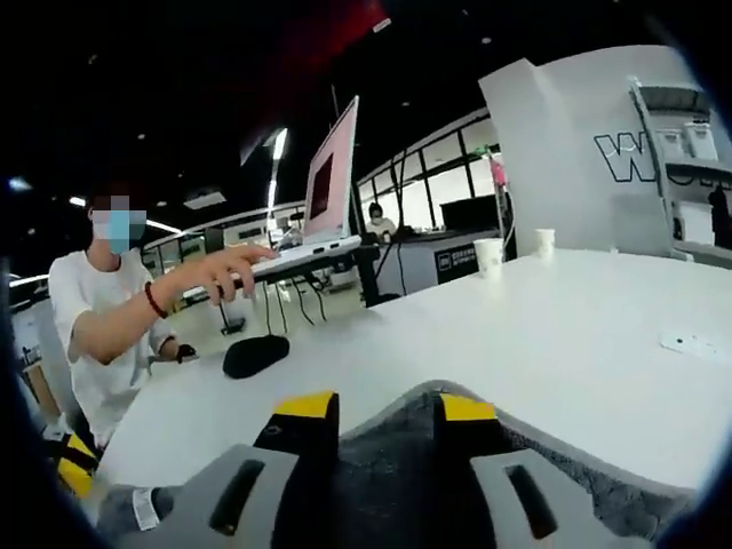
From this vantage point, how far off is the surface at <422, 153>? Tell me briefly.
Relative to the camera, the surface at <422, 153> sits at a depth of 3898 mm.

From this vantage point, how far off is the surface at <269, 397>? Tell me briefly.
Relative to the camera, the surface at <269, 397> sits at a depth of 211 mm.

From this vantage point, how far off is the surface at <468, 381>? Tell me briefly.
Relative to the camera, the surface at <468, 381> sits at a depth of 190 mm.

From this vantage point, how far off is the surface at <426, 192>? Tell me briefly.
Relative to the camera, the surface at <426, 192> sits at a depth of 4131 mm.

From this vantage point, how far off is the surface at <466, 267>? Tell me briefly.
Relative to the camera, the surface at <466, 267> sits at a depth of 2112 mm.

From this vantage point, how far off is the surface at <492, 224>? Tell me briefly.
Relative to the camera, the surface at <492, 224> sits at a depth of 2480 mm.

